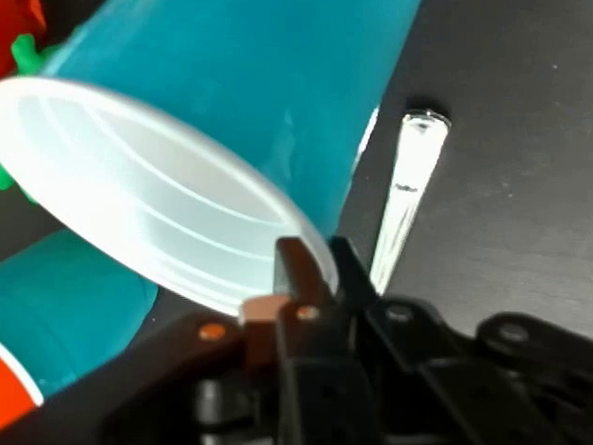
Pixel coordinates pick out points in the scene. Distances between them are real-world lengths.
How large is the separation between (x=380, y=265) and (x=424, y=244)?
21 millimetres

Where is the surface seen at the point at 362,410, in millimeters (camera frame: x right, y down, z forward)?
(8, 25, 96)

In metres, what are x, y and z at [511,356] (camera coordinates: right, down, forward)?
(0.035, 0.022, 0.122)

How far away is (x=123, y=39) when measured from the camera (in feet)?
0.459

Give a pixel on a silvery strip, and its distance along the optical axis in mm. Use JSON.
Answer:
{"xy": [409, 186], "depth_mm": 293}

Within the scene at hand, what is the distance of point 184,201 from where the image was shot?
7.89 inches

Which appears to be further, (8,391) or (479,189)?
(479,189)

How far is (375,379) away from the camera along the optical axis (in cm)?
12.9

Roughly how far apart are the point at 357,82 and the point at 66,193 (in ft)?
0.275

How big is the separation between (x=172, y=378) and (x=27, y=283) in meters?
0.201

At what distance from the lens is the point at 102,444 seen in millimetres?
91

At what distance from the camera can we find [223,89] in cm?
13.8

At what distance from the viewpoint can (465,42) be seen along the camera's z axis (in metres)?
0.268

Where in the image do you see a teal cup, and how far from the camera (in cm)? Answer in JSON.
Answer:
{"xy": [255, 25], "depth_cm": 14.8}

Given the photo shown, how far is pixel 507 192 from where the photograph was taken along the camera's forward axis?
0.948 ft

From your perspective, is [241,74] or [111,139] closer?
[241,74]

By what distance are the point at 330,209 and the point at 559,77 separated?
0.145 metres

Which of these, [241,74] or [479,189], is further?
[479,189]

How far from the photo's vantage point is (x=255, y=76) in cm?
14.3
